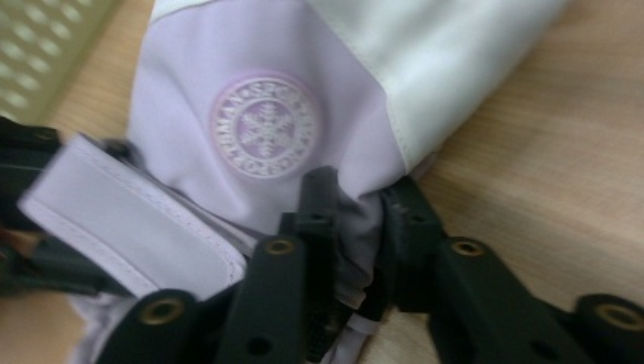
Prompt: Please work out how wide the round snowflake badge is. Use cm. Reply in plain English.
Response: In reality, the round snowflake badge is 3cm wide.

Prompt: Depth of the round snowflake badge from the viewer? Use cm. Reply in plain English.
Response: Seen from the camera, the round snowflake badge lies at a depth of 9cm.

